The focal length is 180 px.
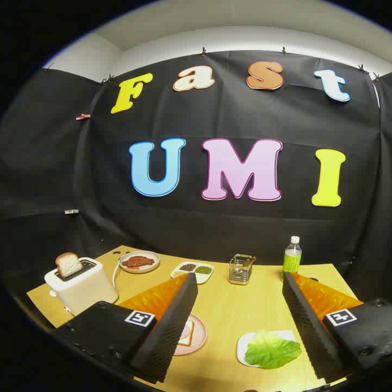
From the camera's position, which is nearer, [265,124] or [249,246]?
[265,124]

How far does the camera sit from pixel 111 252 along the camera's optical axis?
92.6 cm

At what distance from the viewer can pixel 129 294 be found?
1.733ft

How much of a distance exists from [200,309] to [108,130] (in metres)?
1.210

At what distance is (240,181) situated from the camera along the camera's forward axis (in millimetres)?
785

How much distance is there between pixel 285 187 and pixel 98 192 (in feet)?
3.691

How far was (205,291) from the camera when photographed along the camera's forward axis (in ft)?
1.812

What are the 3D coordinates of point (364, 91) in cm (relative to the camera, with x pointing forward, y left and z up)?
(51.1, -92.7, 78.6)

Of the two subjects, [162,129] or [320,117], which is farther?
[162,129]

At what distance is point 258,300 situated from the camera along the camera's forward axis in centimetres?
46.3

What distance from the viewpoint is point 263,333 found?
0.984 ft

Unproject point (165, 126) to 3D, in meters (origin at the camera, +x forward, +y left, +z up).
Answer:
(0.880, 0.178, 0.419)

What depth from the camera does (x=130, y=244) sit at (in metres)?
1.036

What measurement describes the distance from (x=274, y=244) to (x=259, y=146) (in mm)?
537

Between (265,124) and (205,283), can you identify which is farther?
(265,124)

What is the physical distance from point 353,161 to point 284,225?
0.534 metres

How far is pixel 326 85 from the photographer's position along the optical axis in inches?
23.74

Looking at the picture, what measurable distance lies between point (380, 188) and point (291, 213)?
22.22 inches

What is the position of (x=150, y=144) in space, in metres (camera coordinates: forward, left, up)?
(0.916, 0.263, 0.313)

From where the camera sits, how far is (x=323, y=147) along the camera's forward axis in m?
0.661

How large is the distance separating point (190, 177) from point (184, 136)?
24.1 centimetres
